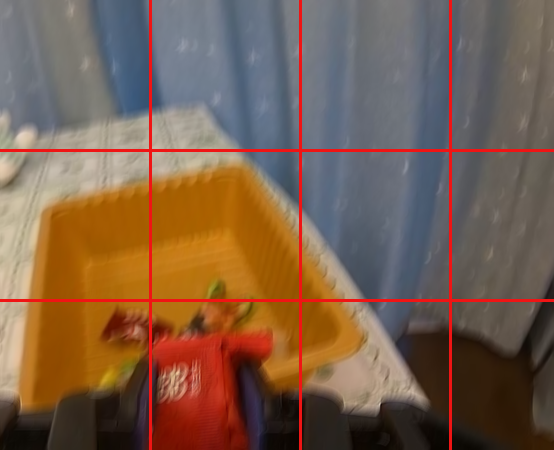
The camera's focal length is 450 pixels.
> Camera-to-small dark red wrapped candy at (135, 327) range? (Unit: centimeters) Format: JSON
{"value_cm": 34.0}
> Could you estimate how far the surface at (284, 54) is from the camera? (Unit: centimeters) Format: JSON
{"value_cm": 86.1}
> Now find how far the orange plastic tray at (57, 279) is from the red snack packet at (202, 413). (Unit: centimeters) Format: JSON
{"value_cm": 28.8}
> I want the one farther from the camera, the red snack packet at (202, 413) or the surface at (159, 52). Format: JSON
{"value": "surface at (159, 52)"}
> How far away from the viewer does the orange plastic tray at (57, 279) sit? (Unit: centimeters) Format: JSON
{"value_cm": 35.1}
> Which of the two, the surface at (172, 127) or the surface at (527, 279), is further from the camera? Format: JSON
{"value": "surface at (527, 279)"}
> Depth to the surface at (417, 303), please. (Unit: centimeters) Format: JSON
{"value_cm": 129.6}
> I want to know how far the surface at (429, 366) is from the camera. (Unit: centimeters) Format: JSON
{"value_cm": 124.2}
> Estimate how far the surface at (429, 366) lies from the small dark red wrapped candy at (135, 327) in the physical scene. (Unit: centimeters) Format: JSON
{"value_cm": 111.1}
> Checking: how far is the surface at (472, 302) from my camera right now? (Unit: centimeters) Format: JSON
{"value_cm": 125.0}
